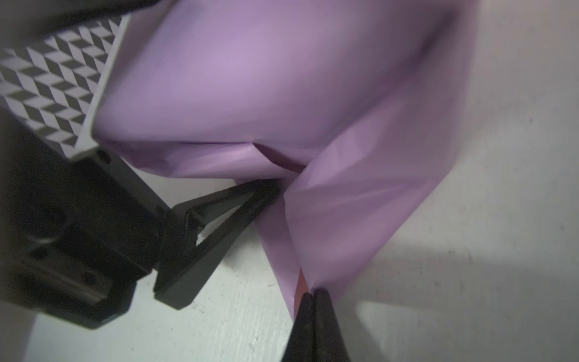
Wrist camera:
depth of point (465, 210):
3.3 in
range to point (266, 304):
4.5 in
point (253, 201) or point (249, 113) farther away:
point (253, 201)
